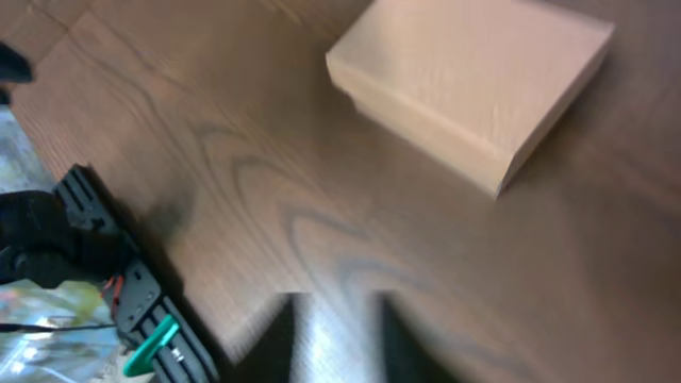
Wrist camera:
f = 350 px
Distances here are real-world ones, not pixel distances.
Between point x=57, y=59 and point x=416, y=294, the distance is 82cm.
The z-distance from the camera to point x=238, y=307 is 40cm.
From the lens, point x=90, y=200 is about 50cm away.
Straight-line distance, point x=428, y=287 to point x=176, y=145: 40cm.
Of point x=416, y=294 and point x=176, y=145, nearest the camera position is point x=416, y=294.
